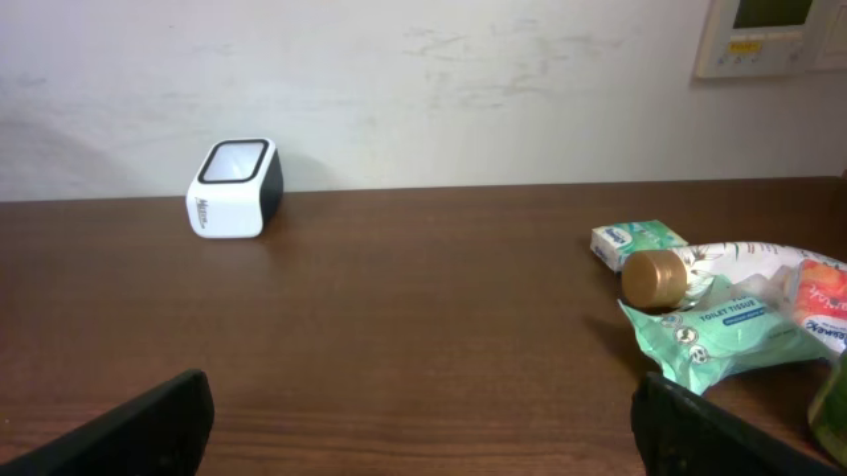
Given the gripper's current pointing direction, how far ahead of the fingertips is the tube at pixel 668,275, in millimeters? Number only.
223

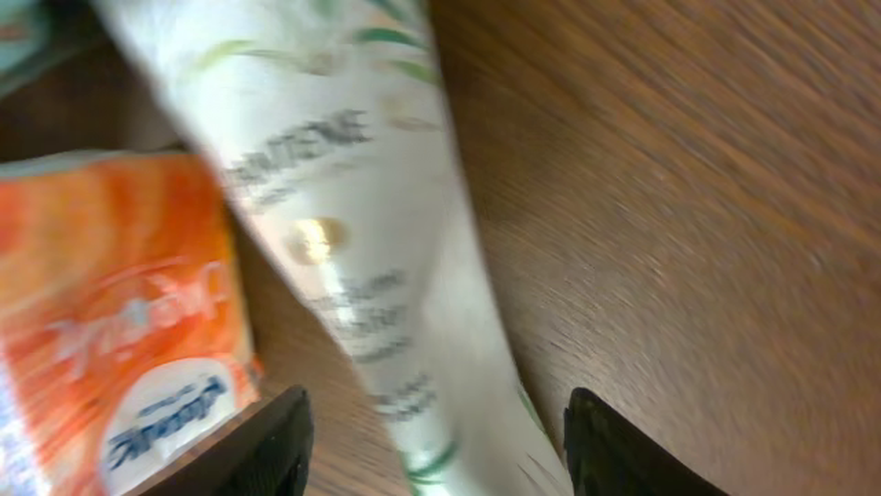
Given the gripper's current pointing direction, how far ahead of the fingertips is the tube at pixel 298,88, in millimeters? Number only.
8

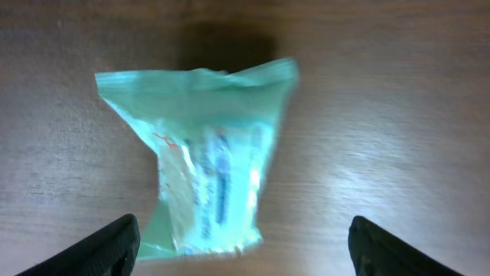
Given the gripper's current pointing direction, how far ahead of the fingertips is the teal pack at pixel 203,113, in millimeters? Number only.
25

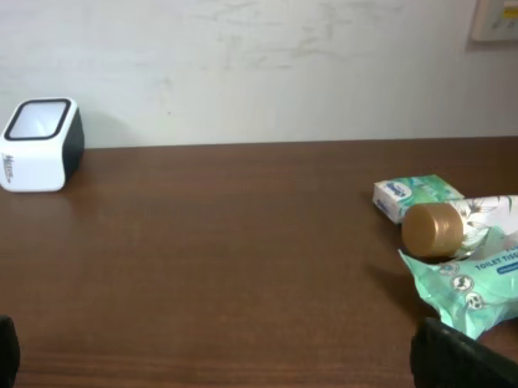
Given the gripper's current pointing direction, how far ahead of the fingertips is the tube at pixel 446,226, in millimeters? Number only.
223

